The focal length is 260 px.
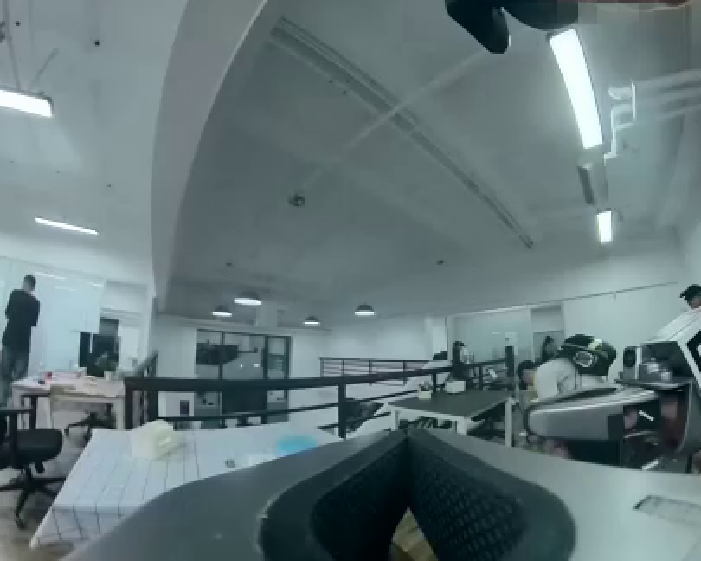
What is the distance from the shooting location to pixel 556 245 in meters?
4.381

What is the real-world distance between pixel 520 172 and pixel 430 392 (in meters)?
2.926

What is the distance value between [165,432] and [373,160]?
10.433 ft

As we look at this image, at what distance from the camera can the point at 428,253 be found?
223.08 inches

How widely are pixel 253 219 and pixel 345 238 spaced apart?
172.1 centimetres

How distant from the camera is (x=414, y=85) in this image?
1967 mm

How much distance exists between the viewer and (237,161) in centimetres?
318.9

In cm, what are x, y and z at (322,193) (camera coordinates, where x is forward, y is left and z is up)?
(377.3, 41.8, 126.9)

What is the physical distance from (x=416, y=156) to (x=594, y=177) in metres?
1.964

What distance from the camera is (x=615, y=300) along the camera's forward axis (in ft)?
10.939

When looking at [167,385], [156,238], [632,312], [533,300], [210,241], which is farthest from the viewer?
[210,241]

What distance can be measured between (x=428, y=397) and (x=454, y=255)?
13.179ft

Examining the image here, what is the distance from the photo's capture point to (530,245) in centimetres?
462.1

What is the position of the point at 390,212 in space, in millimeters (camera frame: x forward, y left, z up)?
(4177, -630, 1120)

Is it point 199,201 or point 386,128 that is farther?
point 199,201

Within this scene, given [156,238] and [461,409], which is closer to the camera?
[461,409]

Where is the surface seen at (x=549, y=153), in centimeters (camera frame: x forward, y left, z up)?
(238.4, -226.1, 155.1)

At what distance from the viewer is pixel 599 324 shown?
3498 mm

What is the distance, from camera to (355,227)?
4711mm

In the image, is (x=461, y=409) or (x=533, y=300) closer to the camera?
(x=461, y=409)

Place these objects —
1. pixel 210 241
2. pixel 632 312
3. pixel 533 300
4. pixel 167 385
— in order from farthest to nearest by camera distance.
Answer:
pixel 210 241
pixel 533 300
pixel 632 312
pixel 167 385

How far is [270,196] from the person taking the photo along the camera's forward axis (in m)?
3.892

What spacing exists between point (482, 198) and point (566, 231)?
7.543 feet
